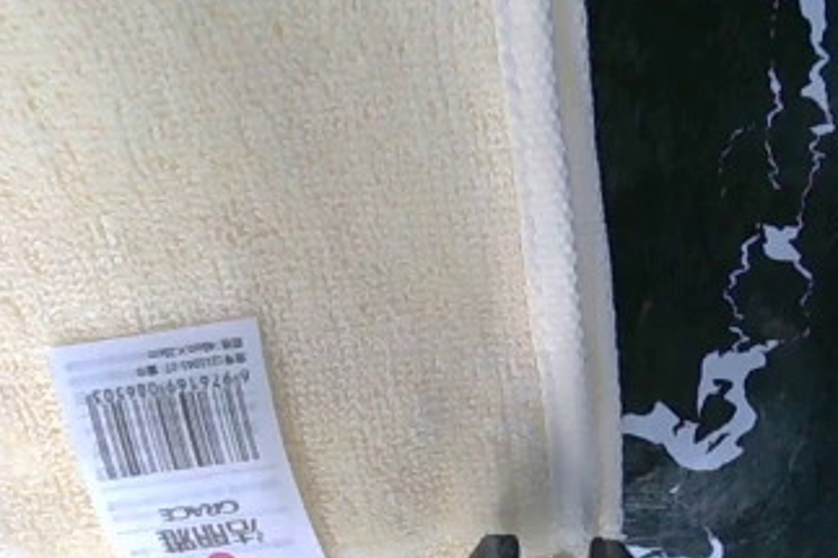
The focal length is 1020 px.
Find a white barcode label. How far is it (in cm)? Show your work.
Location: (175, 432)
Edges: (94, 503), (282, 443)
Size in pixels = sqrt((282 - 94)**2 + (503 - 443)**2) = 197 px
True size ~ 2.9 cm
Distance = focal length * true size / size in pixels = 1020 * 2.9 / 197 = 15.0 cm
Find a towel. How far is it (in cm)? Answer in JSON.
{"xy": [105, 68], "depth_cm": 11.8}
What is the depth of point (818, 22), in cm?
12.5
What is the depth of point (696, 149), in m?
0.13
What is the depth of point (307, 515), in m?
0.15
